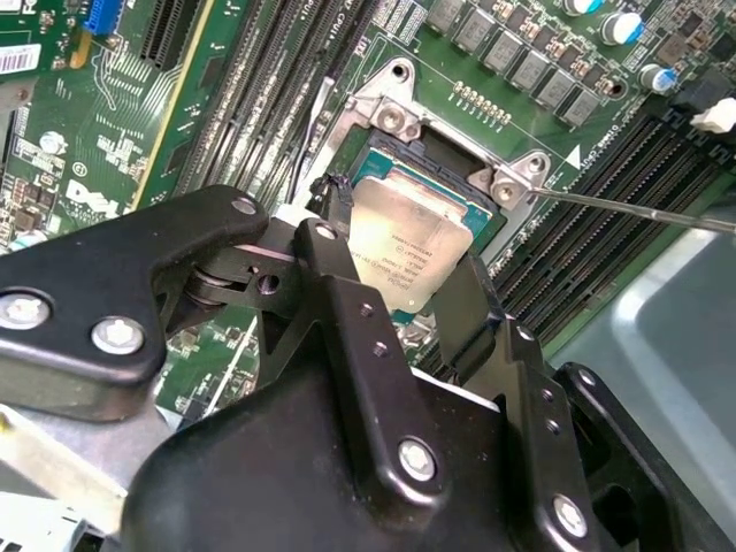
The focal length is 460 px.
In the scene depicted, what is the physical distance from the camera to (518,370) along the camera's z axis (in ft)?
0.335

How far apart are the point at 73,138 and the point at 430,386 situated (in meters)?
0.154

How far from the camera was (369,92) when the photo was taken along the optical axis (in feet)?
0.484

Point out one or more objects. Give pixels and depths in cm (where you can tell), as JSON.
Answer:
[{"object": "open metal socket", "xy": [397, 128], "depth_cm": 15.0}, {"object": "thin socket lever", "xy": [644, 208]}, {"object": "cpu", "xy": [406, 244], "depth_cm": 15.3}]

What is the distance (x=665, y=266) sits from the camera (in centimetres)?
17.2

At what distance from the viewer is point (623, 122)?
0.149 meters

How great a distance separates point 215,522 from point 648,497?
0.281 feet

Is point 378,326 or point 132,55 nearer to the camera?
point 378,326

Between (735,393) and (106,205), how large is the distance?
0.719 feet

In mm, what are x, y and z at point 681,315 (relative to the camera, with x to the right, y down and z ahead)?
(111, 15, 159)

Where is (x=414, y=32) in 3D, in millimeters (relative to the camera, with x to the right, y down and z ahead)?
(15, -74, 139)

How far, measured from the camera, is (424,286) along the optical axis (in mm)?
162

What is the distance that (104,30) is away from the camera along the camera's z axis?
137 millimetres

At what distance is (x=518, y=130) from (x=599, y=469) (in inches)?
4.14

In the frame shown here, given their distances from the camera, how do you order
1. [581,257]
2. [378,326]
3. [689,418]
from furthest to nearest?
[581,257] > [689,418] > [378,326]

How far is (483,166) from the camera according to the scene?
158 mm

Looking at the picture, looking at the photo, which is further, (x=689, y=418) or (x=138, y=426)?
(x=689, y=418)

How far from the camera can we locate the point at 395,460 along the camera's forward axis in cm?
6.1
